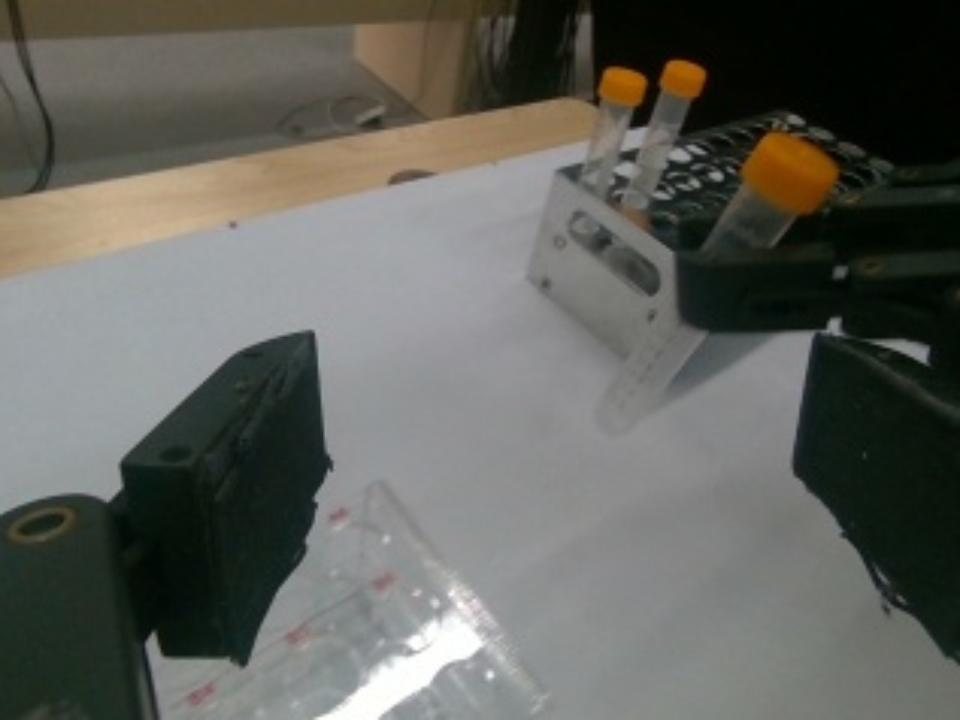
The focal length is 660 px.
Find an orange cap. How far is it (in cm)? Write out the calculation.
Position in the image: (788, 170)
Opposite edges: (757, 145), (823, 198)
Span in pixels = √((823 − 757)² + (198 − 145)²) = 85 px
Actual span ≈ 2.1 cm
Distance = focal length × actual span / span in pixels = 660 × 2.1 / 85 = 16.3 cm
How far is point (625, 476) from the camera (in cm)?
30.4
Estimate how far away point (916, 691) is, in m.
0.25
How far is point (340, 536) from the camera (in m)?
0.18
